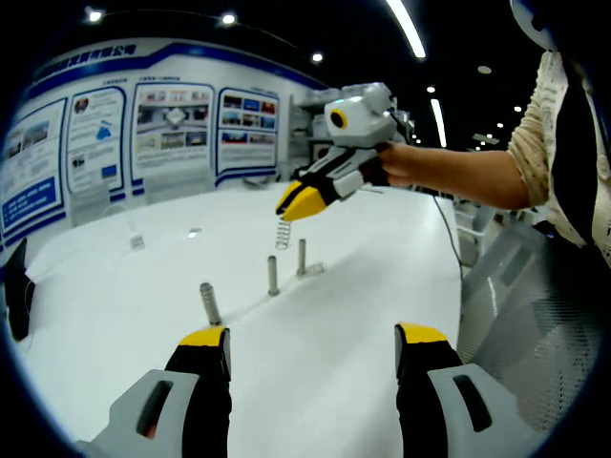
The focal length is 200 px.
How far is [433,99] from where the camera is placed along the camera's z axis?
319.2 centimetres

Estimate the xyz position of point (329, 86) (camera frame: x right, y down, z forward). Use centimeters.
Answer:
(41.4, -285.8, 316.0)

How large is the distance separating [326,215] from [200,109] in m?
2.037

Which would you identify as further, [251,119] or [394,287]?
[251,119]

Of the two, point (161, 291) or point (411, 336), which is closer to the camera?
point (411, 336)

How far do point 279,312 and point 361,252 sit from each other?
9.15 inches

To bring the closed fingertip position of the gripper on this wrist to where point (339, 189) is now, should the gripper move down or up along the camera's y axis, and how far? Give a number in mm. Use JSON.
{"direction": "up", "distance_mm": 106}

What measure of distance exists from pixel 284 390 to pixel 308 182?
229 mm

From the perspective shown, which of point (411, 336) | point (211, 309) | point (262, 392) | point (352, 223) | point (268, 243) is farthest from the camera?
point (352, 223)

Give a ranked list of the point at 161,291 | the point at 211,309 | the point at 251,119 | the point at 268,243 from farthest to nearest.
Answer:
the point at 251,119, the point at 268,243, the point at 161,291, the point at 211,309

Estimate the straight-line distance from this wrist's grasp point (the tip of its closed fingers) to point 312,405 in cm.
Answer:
8.7

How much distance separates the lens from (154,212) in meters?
0.655

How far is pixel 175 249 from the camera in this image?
376mm

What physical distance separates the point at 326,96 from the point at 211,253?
111.55 inches

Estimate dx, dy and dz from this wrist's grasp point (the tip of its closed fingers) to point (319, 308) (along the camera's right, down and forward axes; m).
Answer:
(0.011, 0.038, 0.134)

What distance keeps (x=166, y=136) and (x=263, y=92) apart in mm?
1408

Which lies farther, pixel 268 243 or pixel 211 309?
pixel 268 243

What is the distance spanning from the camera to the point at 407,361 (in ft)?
0.226

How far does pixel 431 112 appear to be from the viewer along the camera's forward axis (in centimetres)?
360.2

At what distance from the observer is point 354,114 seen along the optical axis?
198 millimetres

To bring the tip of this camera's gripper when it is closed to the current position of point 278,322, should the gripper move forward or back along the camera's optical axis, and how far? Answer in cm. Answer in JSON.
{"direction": "forward", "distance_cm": 10.8}

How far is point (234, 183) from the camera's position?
2.328m

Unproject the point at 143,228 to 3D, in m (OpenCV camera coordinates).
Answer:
(-0.518, -0.017, 0.483)

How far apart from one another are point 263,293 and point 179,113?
7.228 feet

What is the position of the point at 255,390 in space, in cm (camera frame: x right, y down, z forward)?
(-4.7, 13.9, 13.5)

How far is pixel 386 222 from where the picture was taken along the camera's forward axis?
621 mm

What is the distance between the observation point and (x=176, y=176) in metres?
0.889
